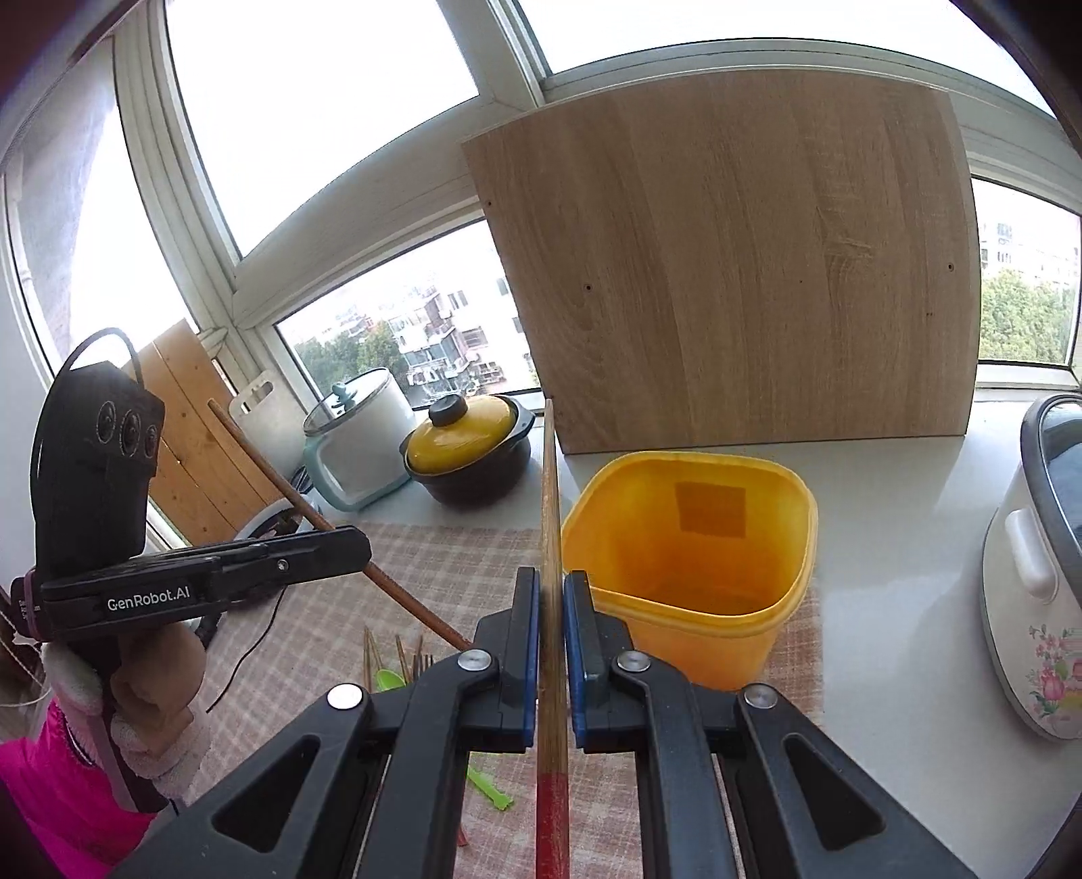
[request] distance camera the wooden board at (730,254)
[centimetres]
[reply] 33.3 centimetres.
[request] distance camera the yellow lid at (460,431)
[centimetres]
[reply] 48.6 centimetres.
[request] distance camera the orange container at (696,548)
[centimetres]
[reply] 30.3 centimetres.
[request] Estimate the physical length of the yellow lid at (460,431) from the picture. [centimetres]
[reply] Probably 14.3 centimetres.
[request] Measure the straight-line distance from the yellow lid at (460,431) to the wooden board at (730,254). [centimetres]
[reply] 35.8 centimetres
